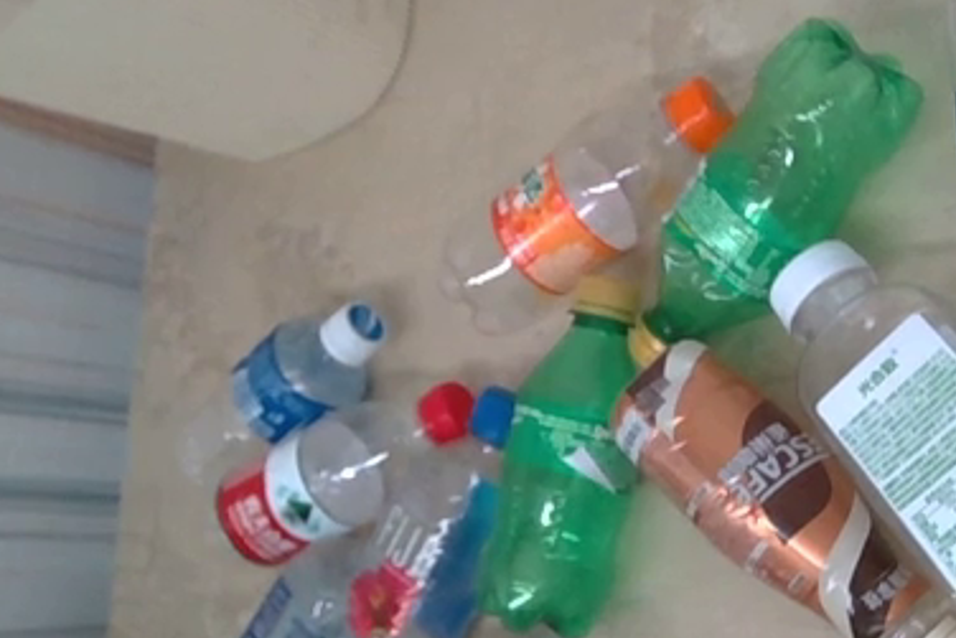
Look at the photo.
estimated depth of the brown-label bottle @ (733, 461) = 37.7 centimeters
width of the brown-label bottle @ (733, 461) in scene = 5.5 centimeters
nearer the camera, the green-print bottle @ (565, 479) or the green bottle @ (830, 110) = the green bottle
real length of the brown-label bottle @ (733, 461) = 13.4 centimeters
